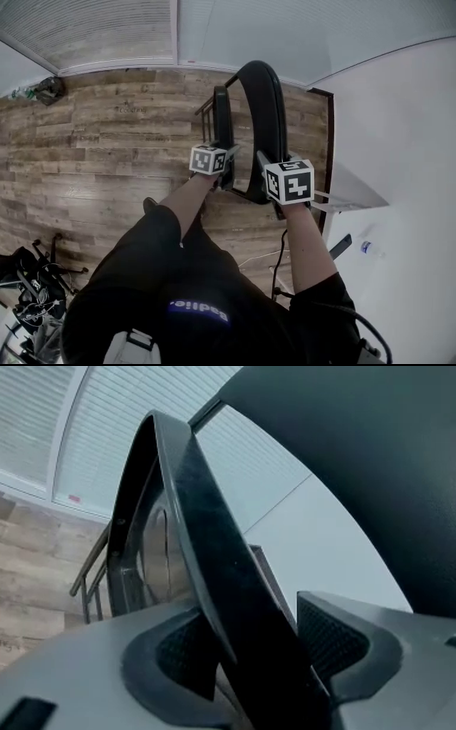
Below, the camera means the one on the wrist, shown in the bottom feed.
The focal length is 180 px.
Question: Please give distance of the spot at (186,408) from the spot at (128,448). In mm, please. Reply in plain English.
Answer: The spot at (128,448) lies at a distance from the spot at (186,408) of about 254 mm.

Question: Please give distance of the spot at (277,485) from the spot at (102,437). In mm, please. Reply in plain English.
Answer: The spot at (102,437) lies at a distance from the spot at (277,485) of about 853 mm.

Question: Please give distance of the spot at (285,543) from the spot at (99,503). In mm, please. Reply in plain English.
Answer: The spot at (99,503) lies at a distance from the spot at (285,543) of about 1122 mm.

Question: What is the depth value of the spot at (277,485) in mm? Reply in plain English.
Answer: In this image, the depth of the spot at (277,485) is roughly 941 mm.

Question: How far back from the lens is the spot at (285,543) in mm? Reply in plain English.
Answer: From the viewpoint of this photo, the spot at (285,543) is 1231 mm away.

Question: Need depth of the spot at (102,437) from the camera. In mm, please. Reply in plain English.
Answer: Seen from the camera, the spot at (102,437) lies at a depth of 500 mm.

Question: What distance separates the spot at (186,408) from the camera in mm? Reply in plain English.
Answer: The spot at (186,408) lies at roughly 497 mm from the camera.

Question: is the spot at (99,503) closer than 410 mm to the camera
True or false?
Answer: false

